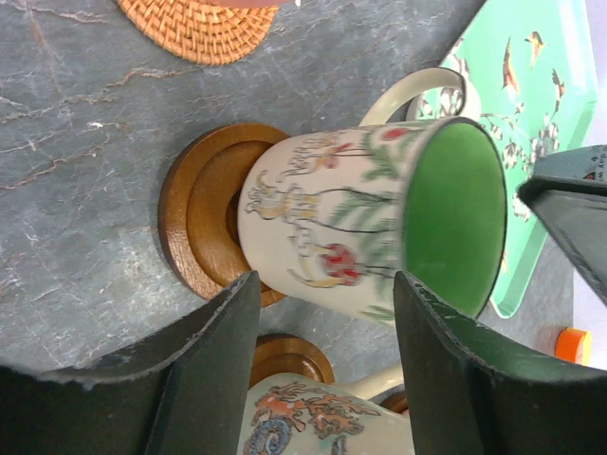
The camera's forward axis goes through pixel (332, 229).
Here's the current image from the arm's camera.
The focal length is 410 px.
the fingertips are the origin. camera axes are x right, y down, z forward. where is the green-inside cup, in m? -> (0.062, -0.029, 0.050)
